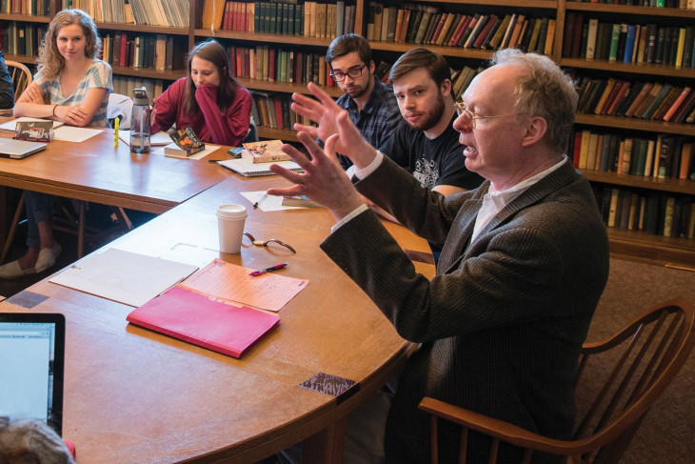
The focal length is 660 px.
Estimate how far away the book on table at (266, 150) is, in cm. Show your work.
Endpoints: (242, 157), (286, 153)
Physical size ≈ 18.9 cm
Size in the image = sqrt((286 - 242)^2 + (157 - 153)^2) = 44 px
Depth = focal length * physical size / size in the image = 660 * 18.9 / 44 = 283.5 cm
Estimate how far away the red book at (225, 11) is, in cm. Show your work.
Endpoints: (227, 0), (223, 28)
Physical size ≈ 19.5 cm
Size in the image = sqrt((227 - 223)^2 + (28 - 0)^2) = 28 px
Depth = focal length * physical size / size in the image = 660 * 19.5 / 28 = 459.6 cm
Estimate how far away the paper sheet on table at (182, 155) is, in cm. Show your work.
Endpoints: (163, 147), (217, 149)
Physical size ≈ 23.7 cm
Size in the image = sqrt((217 - 163)^2 + (149 - 147)^2) = 54 px
Depth = focal length * physical size / size in the image = 660 * 23.7 / 54 = 289.7 cm
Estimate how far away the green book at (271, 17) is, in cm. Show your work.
Endpoints: (270, 7), (270, 32)
Physical size ≈ 17.0 cm
Size in the image = 32 - 7 = 25 px
Depth = focal length * physical size / size in the image = 660 * 17.0 / 25 = 448.8 cm
